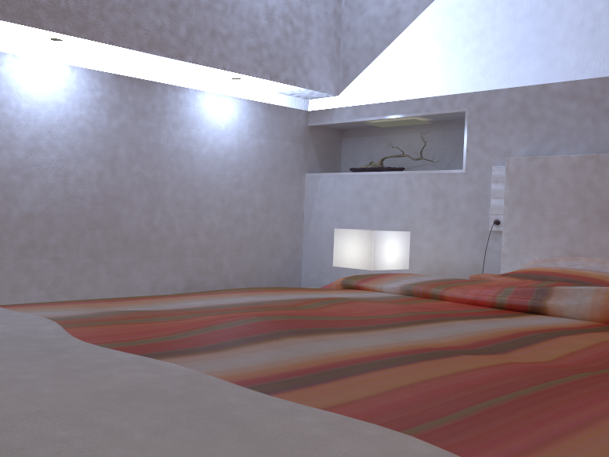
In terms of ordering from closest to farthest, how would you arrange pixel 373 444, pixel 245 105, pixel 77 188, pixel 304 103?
pixel 373 444, pixel 77 188, pixel 245 105, pixel 304 103

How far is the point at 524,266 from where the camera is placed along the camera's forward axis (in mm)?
2919

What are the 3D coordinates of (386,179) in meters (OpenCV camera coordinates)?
(0.42, -0.25, 3.57)

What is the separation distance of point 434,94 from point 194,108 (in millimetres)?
1165

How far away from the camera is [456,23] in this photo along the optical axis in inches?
130

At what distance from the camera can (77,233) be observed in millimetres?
2971

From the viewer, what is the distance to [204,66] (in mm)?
3153

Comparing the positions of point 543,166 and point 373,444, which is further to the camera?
point 543,166

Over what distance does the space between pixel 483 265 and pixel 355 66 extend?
4.21 feet

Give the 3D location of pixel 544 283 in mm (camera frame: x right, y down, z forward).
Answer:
(690, 158, 2039)

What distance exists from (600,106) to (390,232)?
971 mm

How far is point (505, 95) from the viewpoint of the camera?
3126mm

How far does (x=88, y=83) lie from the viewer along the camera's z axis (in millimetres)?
2979

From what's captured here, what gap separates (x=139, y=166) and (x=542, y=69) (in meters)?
1.82

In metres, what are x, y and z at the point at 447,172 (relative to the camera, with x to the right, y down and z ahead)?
(0.68, -0.27, 3.32)

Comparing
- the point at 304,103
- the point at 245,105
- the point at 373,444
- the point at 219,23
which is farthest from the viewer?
the point at 304,103

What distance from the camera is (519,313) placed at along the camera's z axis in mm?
1806

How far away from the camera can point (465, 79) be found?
10.7ft

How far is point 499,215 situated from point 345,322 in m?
1.91

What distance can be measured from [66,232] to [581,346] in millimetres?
2253

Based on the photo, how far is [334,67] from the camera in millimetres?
3777

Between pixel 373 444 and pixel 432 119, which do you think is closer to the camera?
pixel 373 444

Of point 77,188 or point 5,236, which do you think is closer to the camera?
point 5,236
